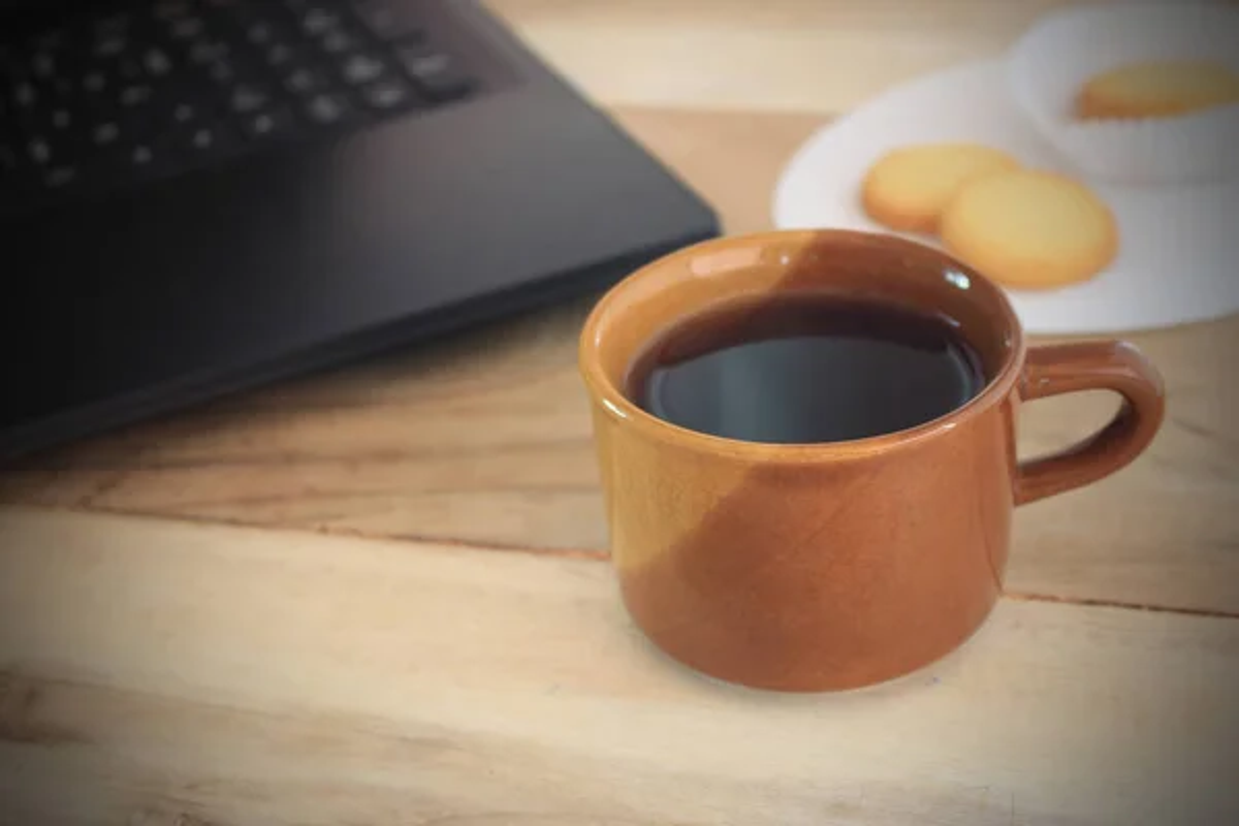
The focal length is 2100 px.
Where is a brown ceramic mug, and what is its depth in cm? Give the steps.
Pixel: (837, 504)
Edges: (614, 533), (1159, 389)
Apparent size = √((1159 − 614)² + (533 − 389)²) = 564 px
Physical size ≈ 11.0 cm
Depth = focal length × physical size ÷ apparent size = 2100 × 11.0 ÷ 564 = 41.0 cm
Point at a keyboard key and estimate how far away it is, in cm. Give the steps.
Pixel: (434, 73)
Edges: (399, 48), (465, 93)
Apparent size = √((465 − 399)² + (93 − 48)²) = 80 px
Physical size ≈ 2.3 cm
Depth = focal length × physical size ÷ apparent size = 2100 × 2.3 ÷ 80 = 60.4 cm
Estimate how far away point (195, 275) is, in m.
0.521
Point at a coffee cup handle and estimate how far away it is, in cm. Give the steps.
Pixel: (1112, 436)
Edges: (1043, 498), (1126, 343)
Apparent size = √((1126 − 1043)² + (498 − 343)²) = 176 px
Physical size ≈ 3.5 cm
Depth = focal length × physical size ÷ apparent size = 2100 × 3.5 ÷ 176 = 41.8 cm
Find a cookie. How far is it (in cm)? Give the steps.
Pixel: (1031, 230)
Edges: (942, 219), (1118, 240)
Apparent size = √((1118 − 942)² + (240 − 219)²) = 177 px
Physical size ≈ 4.5 cm
Depth = focal length × physical size ÷ apparent size = 2100 × 4.5 ÷ 177 = 53.4 cm
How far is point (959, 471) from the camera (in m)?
0.398
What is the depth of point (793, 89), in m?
0.665
